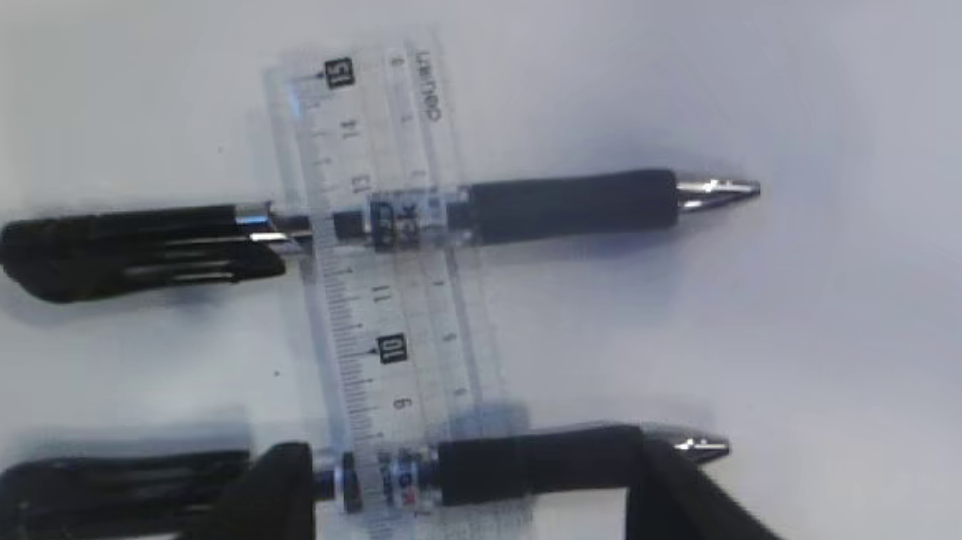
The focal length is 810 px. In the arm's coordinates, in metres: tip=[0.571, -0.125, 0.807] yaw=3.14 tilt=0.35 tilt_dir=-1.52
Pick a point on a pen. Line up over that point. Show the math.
Pen: pixel (76, 258)
Where the gripper would land: (473, 453)
Offset right in the image ≈ -0.072 m
Offset up in the image ≈ 0.036 m
Image right, in the arm's axes = (cos(yaw), sin(yaw)) = (cos(3.14), sin(3.14)) = (-1.000, 0.002)
Image up, in the arm's axes = (-sin(yaw), cos(yaw)) = (-0.002, -1.000)
Move = offset right × image right + offset up × image up = -0.072 × (-1.000, 0.002) + 0.036 × (-0.002, -1.000) = (0.072, -0.036) m
New position = tip + move = (0.571, -0.125) + (0.072, -0.036) = (0.643, -0.161) m
Distance to move = √(0.072² + (-0.036)²) = 0.080 m
Lined up before the move (within 0.02 m)? 0.080 ≥ 0.02, so no
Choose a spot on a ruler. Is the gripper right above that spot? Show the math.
Ruler: pixel (362, 114)
Where the gripper would land: (473, 453)
Offset right in the image ≈ -0.020 m
Offset up in the image ≈ 0.062 m
Image right, in the arm's axes = (cos(yaw), sin(yaw)) = (cos(3.14), sin(3.14)) = (-1.000, 0.002)
Image up, in the arm's axes = (-sin(yaw), cos(yaw)) = (-0.002, -1.000)
Move = offset right × image right + offset up × image up = -0.020 × (-1.000, 0.002) + 0.062 × (-0.002, -1.000) = (0.020, -0.062) m
New position = tip + move = (0.571, -0.125) + (0.020, -0.062) = (0.591, -0.187) m
Distance to move = √(0.020² + (-0.062)²) = 0.065 m
Lined up (within 0.02 m)? 0.065 ≥ 0.02, so no
